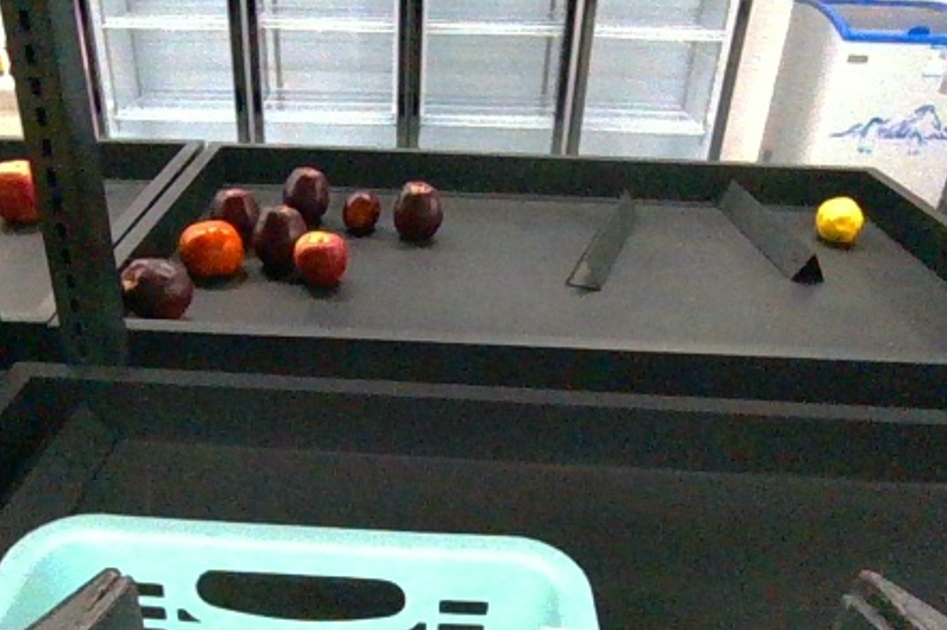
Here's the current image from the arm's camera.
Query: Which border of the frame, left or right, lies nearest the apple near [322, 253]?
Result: left
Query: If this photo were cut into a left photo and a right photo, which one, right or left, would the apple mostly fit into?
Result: left
